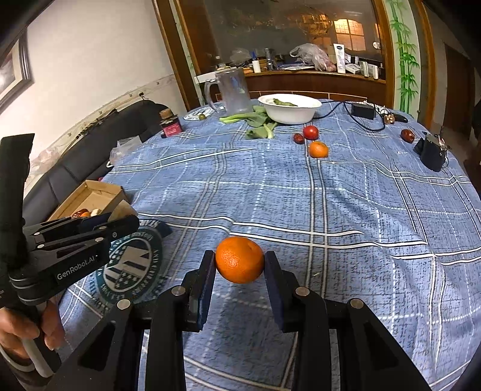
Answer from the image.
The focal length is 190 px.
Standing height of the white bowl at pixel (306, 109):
0.050m.
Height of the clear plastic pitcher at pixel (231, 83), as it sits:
0.134m.
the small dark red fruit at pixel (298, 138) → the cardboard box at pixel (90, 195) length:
0.503m.
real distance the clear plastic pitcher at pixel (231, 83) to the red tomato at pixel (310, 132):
0.259m.
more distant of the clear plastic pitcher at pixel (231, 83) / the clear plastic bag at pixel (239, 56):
The clear plastic bag.
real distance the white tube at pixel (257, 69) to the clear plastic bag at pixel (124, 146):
0.845m.
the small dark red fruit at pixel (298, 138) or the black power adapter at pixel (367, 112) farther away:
The black power adapter.
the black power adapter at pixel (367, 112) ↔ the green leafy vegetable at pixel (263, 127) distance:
0.311m.
